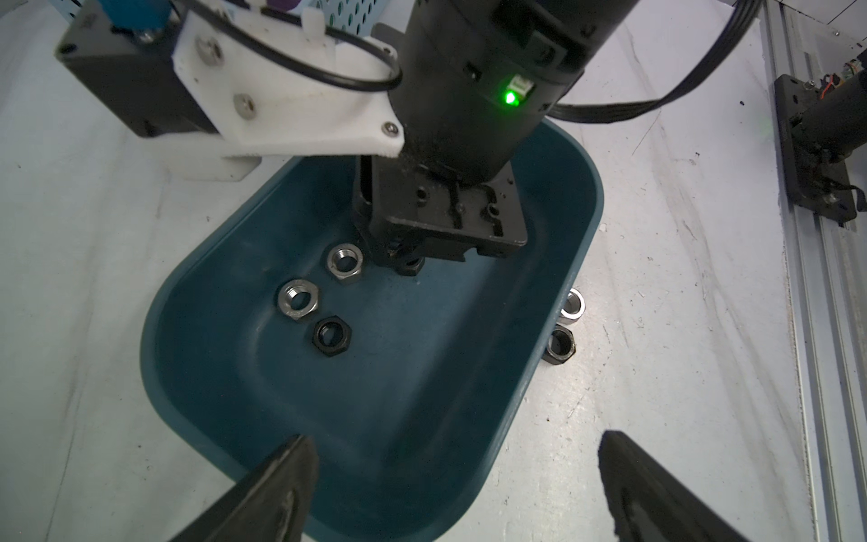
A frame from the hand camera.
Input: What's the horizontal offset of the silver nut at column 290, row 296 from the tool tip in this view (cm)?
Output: 10 centimetres left
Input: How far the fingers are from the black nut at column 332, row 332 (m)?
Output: 0.12 metres
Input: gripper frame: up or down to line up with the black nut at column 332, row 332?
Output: down
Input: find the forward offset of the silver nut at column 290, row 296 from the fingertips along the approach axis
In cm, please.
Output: 10 centimetres
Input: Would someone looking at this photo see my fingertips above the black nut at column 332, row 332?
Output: no
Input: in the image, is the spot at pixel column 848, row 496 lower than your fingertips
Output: yes
